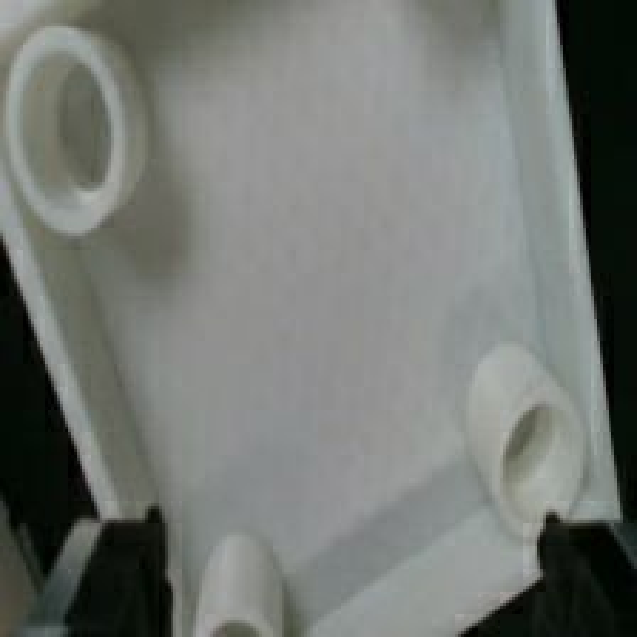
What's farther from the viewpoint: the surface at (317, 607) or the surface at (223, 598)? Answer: The surface at (317, 607).
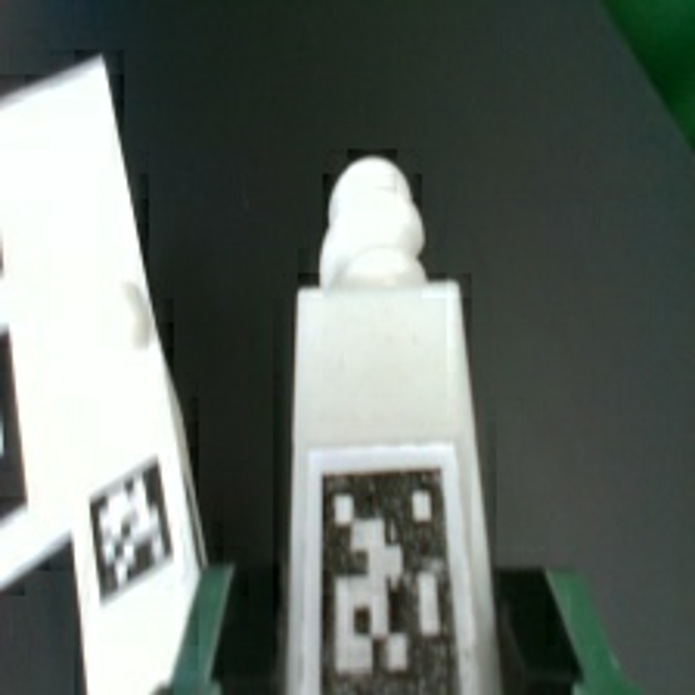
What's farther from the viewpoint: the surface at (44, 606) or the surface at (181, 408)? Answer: The surface at (181, 408).
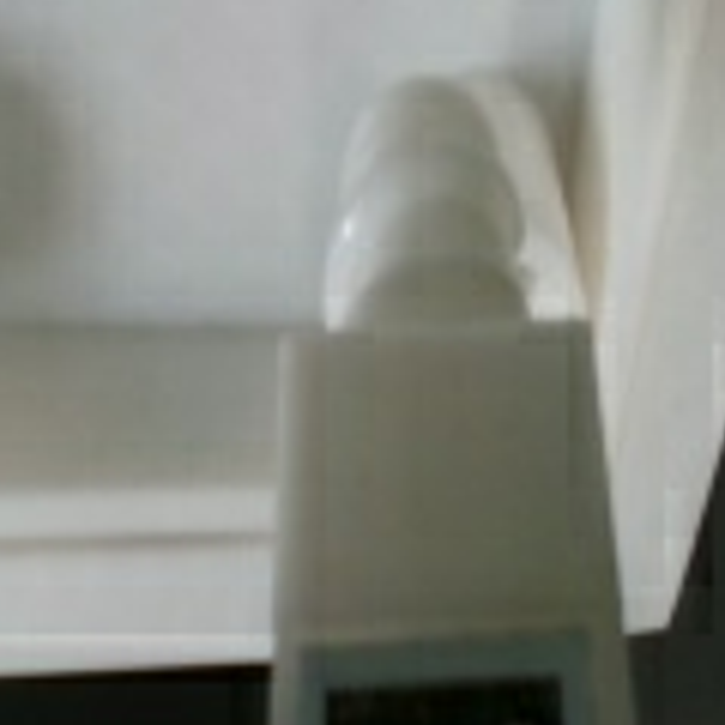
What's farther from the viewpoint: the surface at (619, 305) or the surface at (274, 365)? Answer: The surface at (274, 365).
